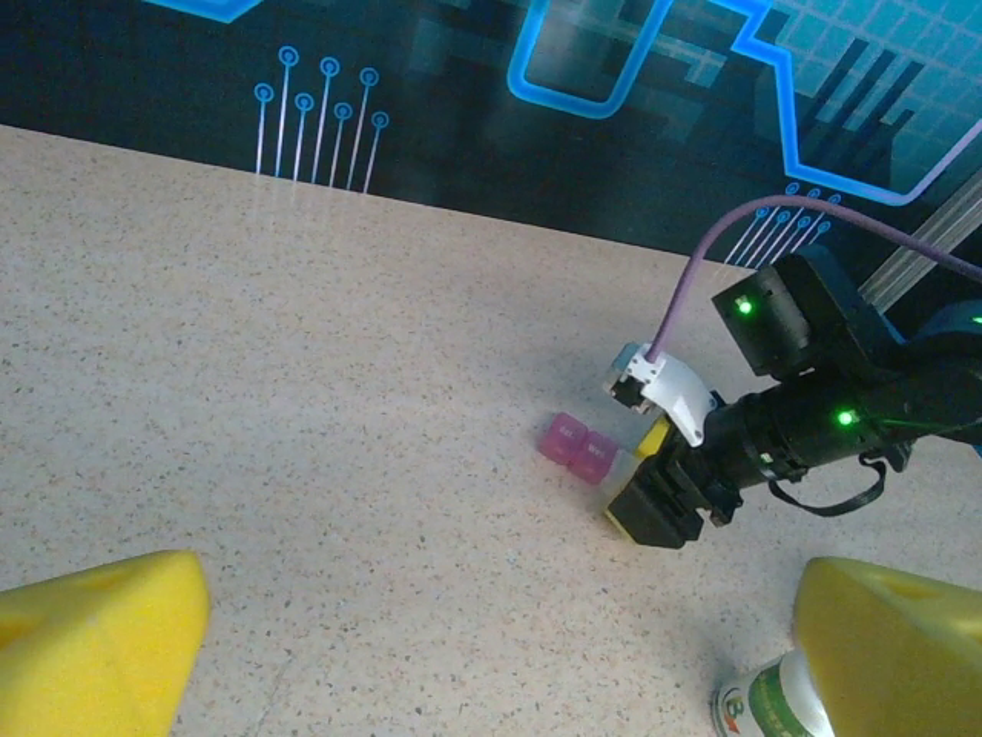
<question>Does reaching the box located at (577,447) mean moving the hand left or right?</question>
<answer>right</answer>
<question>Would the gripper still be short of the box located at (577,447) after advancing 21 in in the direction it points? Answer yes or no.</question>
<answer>no</answer>
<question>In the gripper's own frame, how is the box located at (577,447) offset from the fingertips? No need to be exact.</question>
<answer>2 in to the right, then 8 in down, then 13 in forward</answer>
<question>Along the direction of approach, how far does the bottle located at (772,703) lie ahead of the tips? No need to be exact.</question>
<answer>6 in</answer>
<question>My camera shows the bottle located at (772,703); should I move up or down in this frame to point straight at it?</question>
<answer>down</answer>
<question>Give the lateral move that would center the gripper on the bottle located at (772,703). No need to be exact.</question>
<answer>6 in to the right</answer>
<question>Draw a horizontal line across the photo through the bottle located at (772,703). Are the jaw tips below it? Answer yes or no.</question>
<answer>no</answer>
